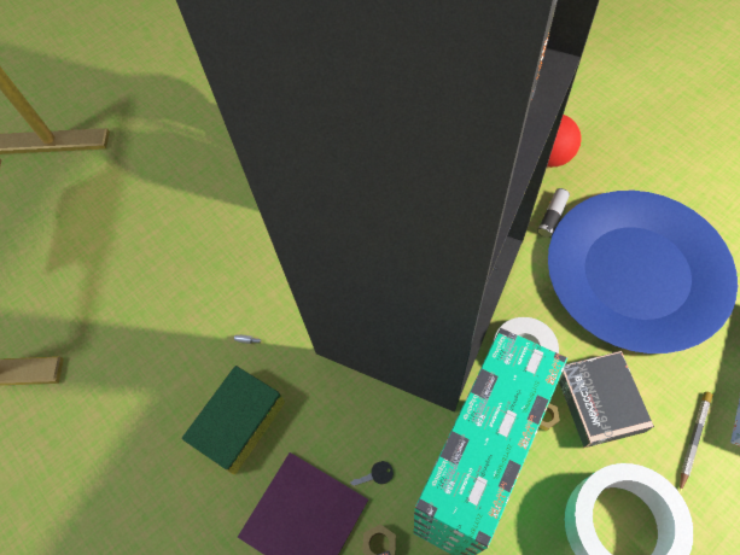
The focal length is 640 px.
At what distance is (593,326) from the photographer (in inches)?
28.60

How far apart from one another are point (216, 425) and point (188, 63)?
0.565 metres

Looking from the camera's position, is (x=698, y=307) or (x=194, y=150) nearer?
(x=698, y=307)

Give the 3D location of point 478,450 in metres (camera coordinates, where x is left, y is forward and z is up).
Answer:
(-0.080, 0.473, -0.128)

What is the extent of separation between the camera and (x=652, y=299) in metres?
0.749

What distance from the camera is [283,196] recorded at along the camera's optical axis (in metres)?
0.432

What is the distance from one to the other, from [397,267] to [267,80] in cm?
17.0

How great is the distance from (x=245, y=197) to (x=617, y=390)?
0.512 metres

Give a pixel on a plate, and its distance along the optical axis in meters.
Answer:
(642, 272), 0.765 meters

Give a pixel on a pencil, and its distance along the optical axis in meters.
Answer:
(695, 438), 0.673 meters

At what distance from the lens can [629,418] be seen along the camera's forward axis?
667mm

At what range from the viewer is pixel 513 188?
468mm

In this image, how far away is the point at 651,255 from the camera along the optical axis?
2.541ft

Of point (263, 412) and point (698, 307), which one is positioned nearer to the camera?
point (263, 412)

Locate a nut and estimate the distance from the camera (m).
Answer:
(374, 532), 0.642 m

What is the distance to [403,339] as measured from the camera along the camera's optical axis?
57.5 cm

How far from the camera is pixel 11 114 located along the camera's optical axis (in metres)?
0.938

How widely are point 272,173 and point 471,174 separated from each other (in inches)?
5.71

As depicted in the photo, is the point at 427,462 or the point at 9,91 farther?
the point at 9,91

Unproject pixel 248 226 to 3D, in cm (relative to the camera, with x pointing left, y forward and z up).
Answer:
(15.7, 83.0, 6.6)

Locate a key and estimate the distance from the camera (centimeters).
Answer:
[377, 474], 68.0 centimeters
